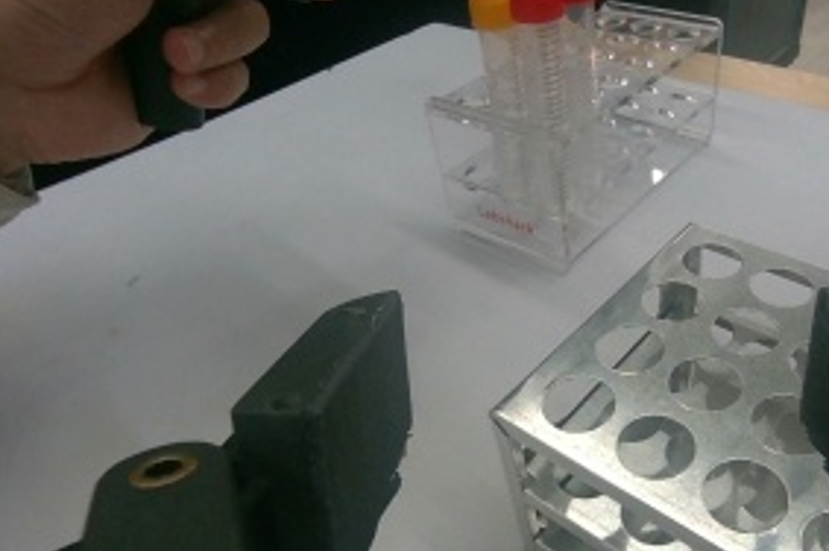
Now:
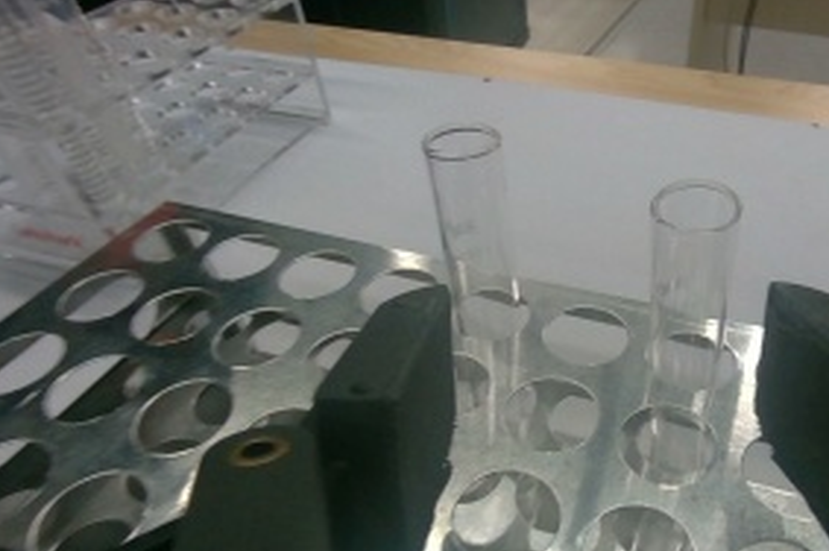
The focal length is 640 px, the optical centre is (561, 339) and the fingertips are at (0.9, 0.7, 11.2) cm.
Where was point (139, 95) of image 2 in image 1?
[607, 116]
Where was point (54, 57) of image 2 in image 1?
[570, 81]
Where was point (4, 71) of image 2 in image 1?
[541, 92]
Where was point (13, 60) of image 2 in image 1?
[551, 83]
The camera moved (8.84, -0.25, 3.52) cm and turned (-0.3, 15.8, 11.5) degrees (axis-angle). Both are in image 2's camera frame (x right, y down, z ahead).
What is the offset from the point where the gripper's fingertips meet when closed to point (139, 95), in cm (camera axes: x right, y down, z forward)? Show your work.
In image 1: (607, 116)
Lens distortion: small
Without the rotation = (607, 116) rotated by (0.3, -15.8, -11.5) degrees = (382, 119)
Disparity in x = 382 - 139 = 243 px
Pixels from centre = 382 - 561 = -179 px
Depth = (focal length · move right - pixels from centre · move ahead) / disparity = (640 · 8.84 - (-179) · 3.52) / 243 = (5657.6 - (-630.08)) / 243 = 6287.68 / 243 = 25.9 cm
Right of the camera ≈ -17.3 cm
Down from the camera ≈ -10.0 cm
From the fingertips = (right, down, depth) - fingertips = (-17.3, -10.0, 25.9) - (0.9, 0.7, 11.2) = (-18.2, -10.7, 14.7) cm
Would the fingertips close on that exact spot? no
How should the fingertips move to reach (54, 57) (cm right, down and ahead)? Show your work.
In image 1: (570, 81)
Lens distortion: small
Without the rotation = (570, 81) rotated by (0.3, -15.8, -11.5) degrees = (335, 87)
Disparity in x = 335 - 54 = 281 px
Pixels from centre = 335 - 561 = -226 px
Depth = (focal length · move right - pixels from centre · move ahead) / disparity = (640 · 8.84 - (-226) · 3.52) / 281 = (5657.6 - (-795.52)) / 281 = 6453.12 / 281 = 23.0 cm
Right of the camera ≈ -18.5 cm
Down from the camera ≈ -10.3 cm
From the fingertips = (right, down, depth) - fingertips = (-18.5, -10.3, 23.0) - (0.9, 0.7, 11.2) = (-19.4, -11.0, 11.8) cm
Would the fingertips close on that exact spot? no
